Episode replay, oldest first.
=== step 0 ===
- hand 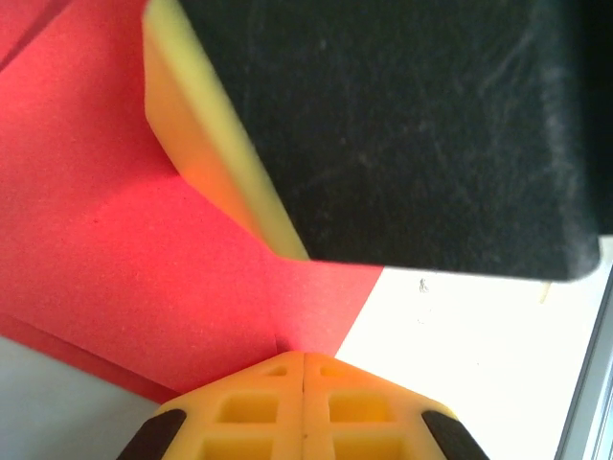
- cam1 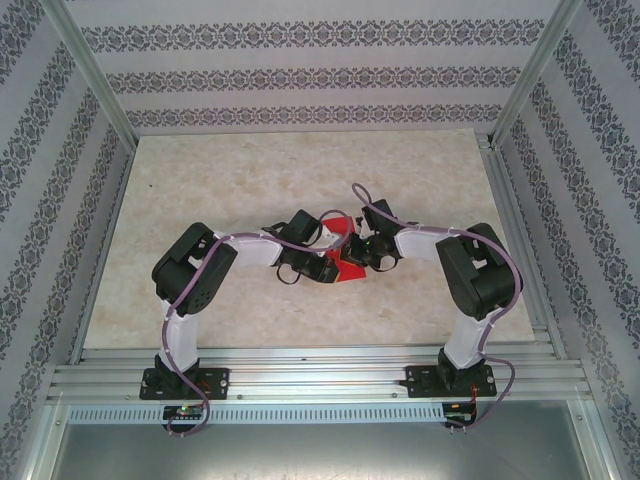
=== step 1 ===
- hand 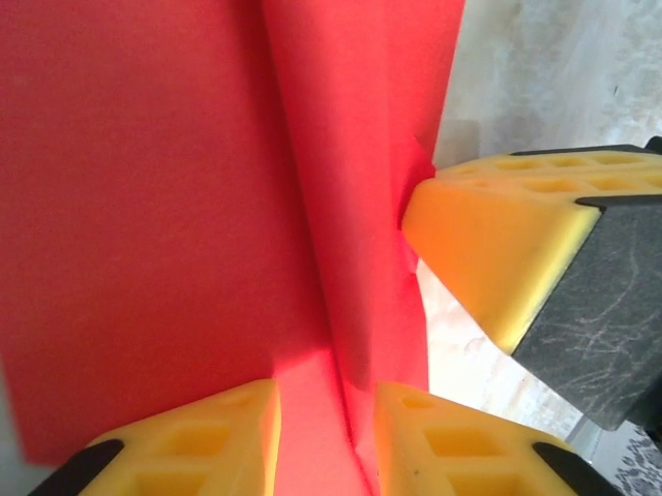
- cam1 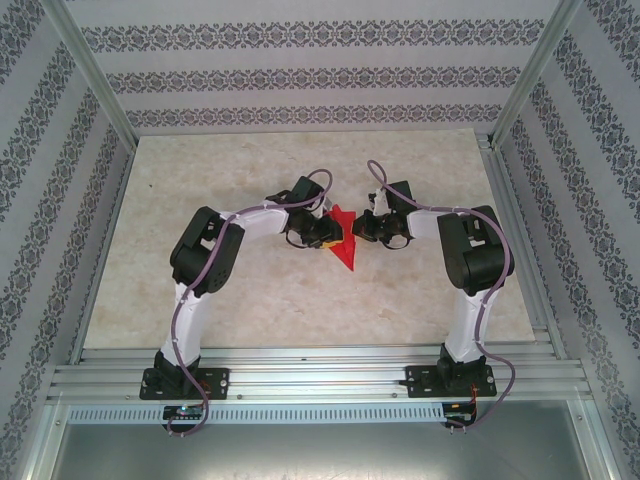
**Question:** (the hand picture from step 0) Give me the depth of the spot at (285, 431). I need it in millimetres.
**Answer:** ~57 mm

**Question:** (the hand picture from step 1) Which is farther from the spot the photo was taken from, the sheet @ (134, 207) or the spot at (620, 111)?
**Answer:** The spot at (620, 111)

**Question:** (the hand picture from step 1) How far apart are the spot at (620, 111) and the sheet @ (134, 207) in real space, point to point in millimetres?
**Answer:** ~237 mm

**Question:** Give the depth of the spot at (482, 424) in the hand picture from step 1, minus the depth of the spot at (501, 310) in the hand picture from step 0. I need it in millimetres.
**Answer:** -87 mm

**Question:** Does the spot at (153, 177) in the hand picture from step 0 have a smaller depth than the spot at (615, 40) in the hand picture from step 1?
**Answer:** Yes

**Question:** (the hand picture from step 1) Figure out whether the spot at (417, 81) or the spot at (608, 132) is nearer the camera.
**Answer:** The spot at (417, 81)

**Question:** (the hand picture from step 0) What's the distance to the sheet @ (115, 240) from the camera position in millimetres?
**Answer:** ~70 mm

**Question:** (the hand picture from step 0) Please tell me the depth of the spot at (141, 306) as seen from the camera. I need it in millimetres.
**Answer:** ~73 mm

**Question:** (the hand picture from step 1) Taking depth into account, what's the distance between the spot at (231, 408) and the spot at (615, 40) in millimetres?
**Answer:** ~206 mm

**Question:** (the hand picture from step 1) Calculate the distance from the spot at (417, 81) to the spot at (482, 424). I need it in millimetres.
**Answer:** ~72 mm

